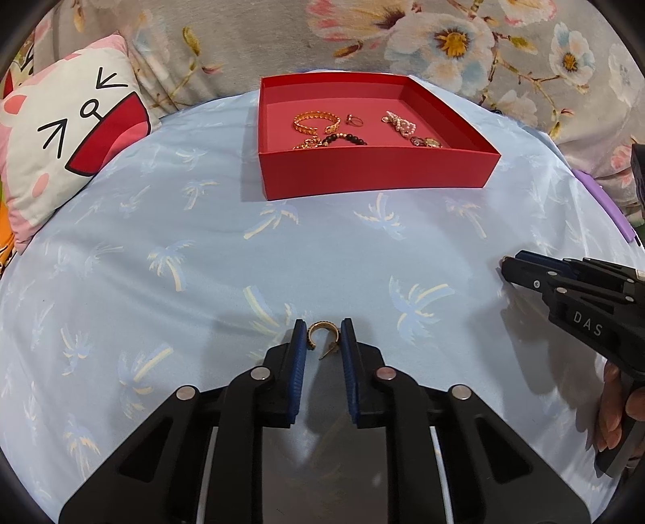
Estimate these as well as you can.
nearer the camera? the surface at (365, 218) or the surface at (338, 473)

the surface at (338, 473)

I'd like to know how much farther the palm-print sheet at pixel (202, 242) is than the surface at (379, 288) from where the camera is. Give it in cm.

2.4 centimeters

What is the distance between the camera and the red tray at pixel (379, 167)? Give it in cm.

19.4 centimeters

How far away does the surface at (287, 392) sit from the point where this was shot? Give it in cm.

7.1 centimeters

